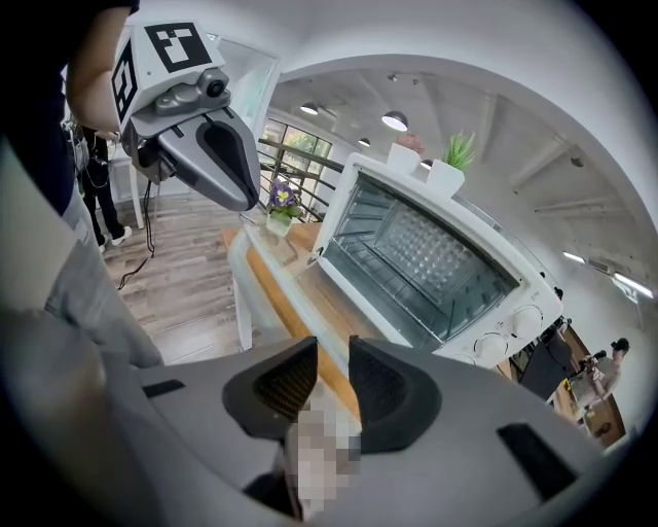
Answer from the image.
When you look at this picture and think about how far things are from the camera, which would you say is nearer, the rack located at (433, 257) or point (229, 244)?
[1] the rack located at (433, 257)
[2] point (229, 244)
2
closer one? point (478, 261) / point (370, 144)
[1] point (370, 144)
[2] point (478, 261)
2
Looking at this photo, what's the depth of point (345, 230)?
[1] 14.5 inches
[2] 31.4 inches
1
